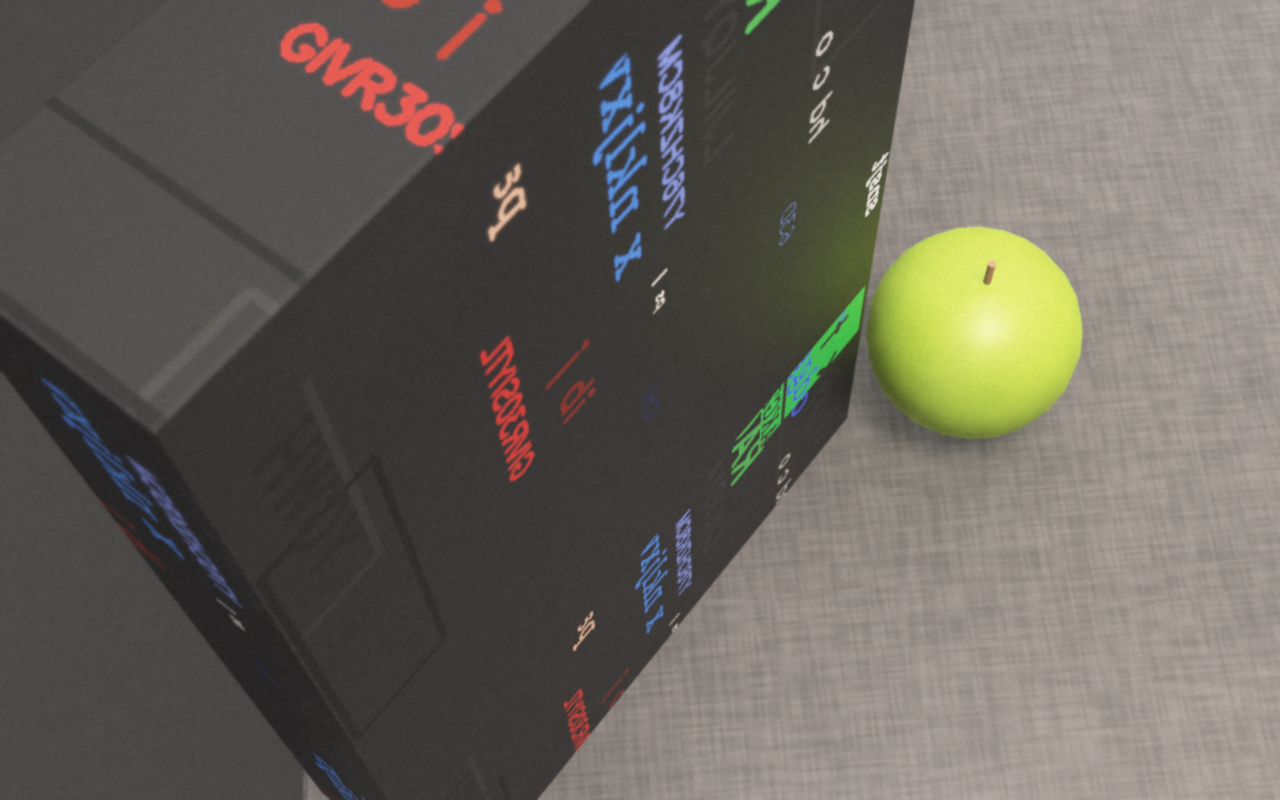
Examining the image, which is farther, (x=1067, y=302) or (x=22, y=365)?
(x=1067, y=302)

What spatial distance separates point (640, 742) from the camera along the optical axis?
0.506m

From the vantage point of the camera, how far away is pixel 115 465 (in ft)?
0.878

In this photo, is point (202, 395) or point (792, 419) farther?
point (792, 419)

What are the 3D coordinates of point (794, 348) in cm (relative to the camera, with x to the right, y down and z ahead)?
(4.1, -1.4, 45.4)

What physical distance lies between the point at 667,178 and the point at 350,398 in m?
0.084

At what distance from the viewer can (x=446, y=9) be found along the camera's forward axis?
252 mm

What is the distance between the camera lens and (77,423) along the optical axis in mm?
260

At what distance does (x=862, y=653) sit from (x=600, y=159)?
0.269m

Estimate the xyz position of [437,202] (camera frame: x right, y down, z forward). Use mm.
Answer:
(-30, -29, 249)

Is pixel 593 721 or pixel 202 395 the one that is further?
pixel 593 721

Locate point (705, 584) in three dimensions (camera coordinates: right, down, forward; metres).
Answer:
(0.020, 0.056, 0.521)

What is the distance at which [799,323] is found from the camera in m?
0.444

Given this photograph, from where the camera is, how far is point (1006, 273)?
50.7cm

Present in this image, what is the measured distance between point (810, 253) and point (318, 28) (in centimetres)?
18.9

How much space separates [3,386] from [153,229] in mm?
1223

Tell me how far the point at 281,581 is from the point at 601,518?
0.430 feet

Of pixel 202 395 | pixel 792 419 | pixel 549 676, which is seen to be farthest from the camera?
pixel 792 419

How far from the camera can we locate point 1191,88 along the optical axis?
611 mm

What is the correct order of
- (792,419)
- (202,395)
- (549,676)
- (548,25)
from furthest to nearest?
1. (792,419)
2. (549,676)
3. (548,25)
4. (202,395)

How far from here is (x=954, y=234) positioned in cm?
52.2

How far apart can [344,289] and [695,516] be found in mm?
238

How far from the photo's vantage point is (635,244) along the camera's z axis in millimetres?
321
